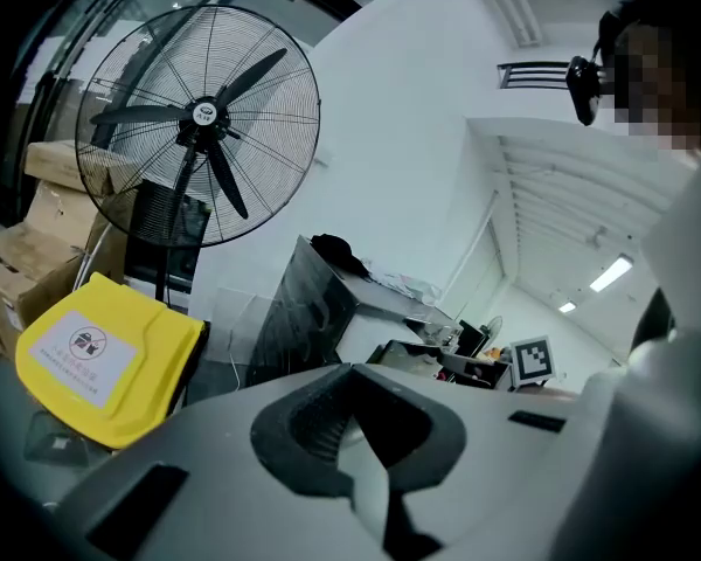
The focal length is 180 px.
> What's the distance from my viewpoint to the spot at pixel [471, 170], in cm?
137.5 cm.
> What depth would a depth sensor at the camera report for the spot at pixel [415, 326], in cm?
42.0 cm.
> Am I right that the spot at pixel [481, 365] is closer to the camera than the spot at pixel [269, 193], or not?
Yep.
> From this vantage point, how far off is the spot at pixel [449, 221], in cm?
152.7 cm.
